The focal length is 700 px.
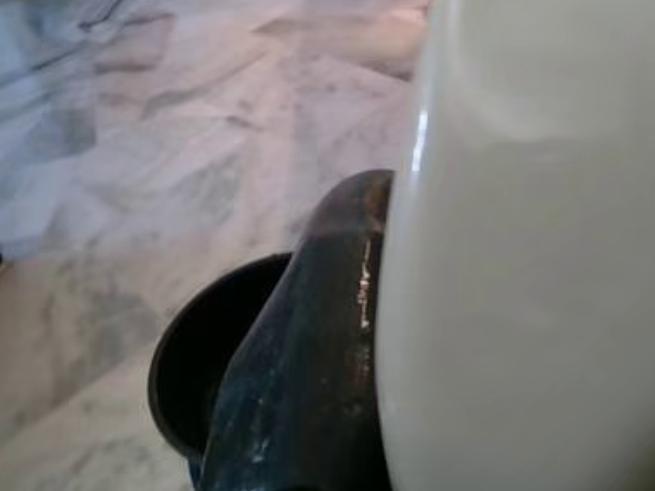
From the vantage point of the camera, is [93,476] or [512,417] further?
[93,476]

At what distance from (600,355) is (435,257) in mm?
19

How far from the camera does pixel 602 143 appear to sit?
0.195ft

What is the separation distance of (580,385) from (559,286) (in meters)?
0.010

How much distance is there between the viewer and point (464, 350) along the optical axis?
0.070 metres

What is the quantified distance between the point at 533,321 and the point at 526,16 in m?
0.029

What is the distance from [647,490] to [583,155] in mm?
36

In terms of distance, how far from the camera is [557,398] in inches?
2.68

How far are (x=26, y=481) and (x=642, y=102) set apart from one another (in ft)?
3.689

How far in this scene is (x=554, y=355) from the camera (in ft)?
0.221

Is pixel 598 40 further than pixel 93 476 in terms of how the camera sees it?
No

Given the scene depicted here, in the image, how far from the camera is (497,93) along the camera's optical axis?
0.065 metres

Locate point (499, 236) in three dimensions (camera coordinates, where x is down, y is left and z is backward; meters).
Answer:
(-0.001, -0.017, -0.066)

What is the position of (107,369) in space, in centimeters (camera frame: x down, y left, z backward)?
(19.4, 34.1, -114.7)

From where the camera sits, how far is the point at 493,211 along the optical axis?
0.066m

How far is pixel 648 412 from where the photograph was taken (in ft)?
0.216

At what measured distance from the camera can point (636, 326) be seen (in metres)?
0.063

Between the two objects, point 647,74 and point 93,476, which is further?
point 93,476

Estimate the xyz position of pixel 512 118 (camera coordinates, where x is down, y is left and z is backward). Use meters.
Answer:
(-0.012, -0.018, -0.064)

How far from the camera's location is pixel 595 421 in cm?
6.7
